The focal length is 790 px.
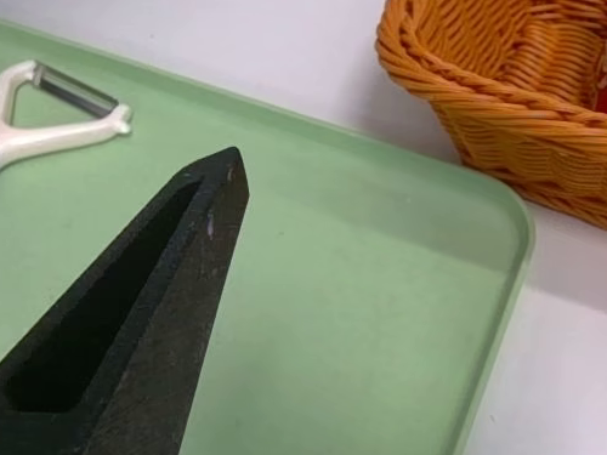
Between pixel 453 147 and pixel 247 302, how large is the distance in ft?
0.423

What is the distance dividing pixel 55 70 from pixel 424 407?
0.800ft

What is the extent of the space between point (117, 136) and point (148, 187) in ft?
0.118

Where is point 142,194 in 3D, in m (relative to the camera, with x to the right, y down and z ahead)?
(-0.068, -0.015, 0.370)

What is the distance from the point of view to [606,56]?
353 millimetres

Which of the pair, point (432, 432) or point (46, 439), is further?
point (432, 432)

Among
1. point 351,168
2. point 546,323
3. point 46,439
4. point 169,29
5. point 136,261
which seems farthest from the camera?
point 169,29

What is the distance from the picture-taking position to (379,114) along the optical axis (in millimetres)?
400

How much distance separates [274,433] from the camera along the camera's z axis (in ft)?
0.970

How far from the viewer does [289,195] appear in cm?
36.5

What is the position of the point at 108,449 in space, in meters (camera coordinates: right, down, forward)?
(-0.019, 0.022, 0.086)

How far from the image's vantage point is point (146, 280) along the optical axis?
105 millimetres

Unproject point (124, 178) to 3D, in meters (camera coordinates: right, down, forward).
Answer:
(-0.076, -0.022, 0.375)

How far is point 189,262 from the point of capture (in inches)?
4.35

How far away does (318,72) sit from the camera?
0.421m

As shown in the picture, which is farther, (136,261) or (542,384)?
(542,384)

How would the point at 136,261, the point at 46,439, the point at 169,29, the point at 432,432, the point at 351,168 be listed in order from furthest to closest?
the point at 169,29
the point at 351,168
the point at 432,432
the point at 136,261
the point at 46,439

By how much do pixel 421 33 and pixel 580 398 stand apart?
159 mm

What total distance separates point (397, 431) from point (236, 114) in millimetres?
178

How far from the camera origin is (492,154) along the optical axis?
13.14 inches

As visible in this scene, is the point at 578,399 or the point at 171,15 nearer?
the point at 578,399

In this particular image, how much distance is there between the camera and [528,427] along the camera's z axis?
0.293 m

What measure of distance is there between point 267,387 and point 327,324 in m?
0.034
